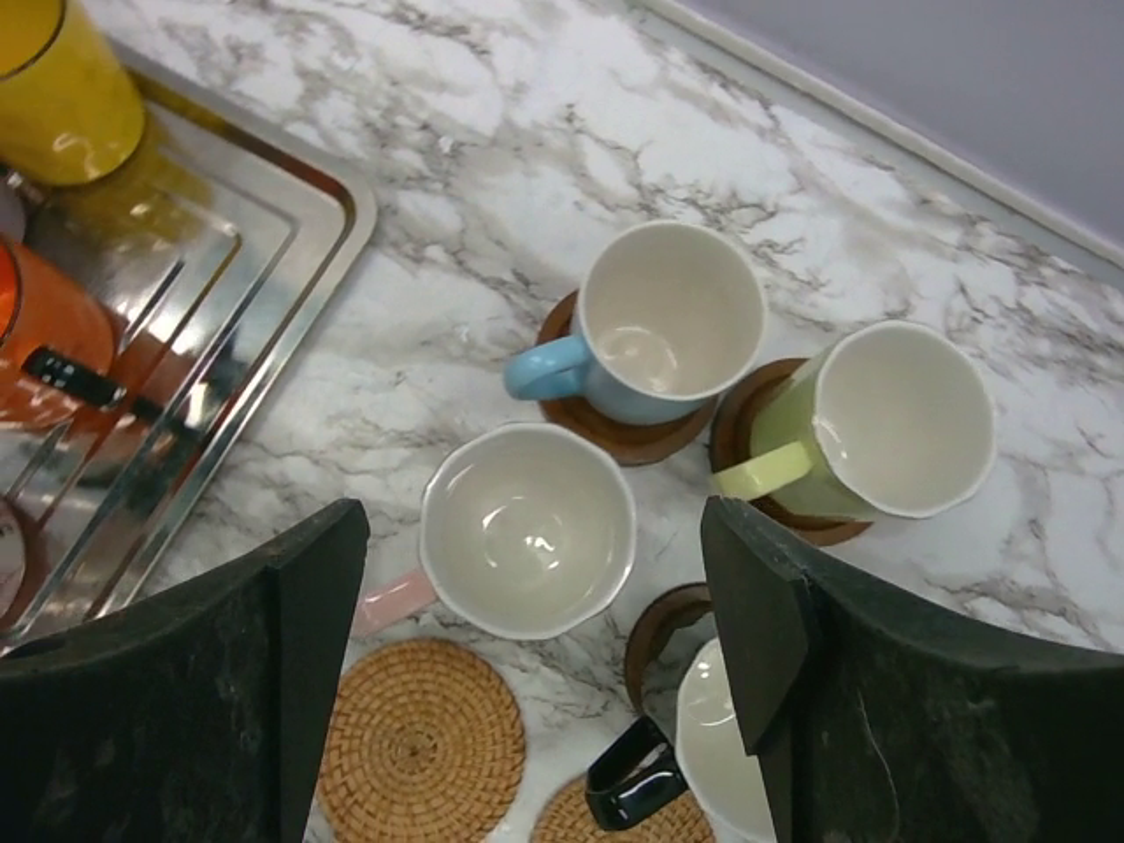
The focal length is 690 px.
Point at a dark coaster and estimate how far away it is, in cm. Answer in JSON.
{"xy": [747, 399], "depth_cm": 39.6}
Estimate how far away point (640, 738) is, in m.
0.316
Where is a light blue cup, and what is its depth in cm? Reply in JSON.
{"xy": [670, 311], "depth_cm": 36.2}
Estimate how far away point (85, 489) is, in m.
0.360
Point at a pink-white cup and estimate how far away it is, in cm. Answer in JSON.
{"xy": [529, 508], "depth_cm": 29.5}
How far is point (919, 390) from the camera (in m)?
0.313
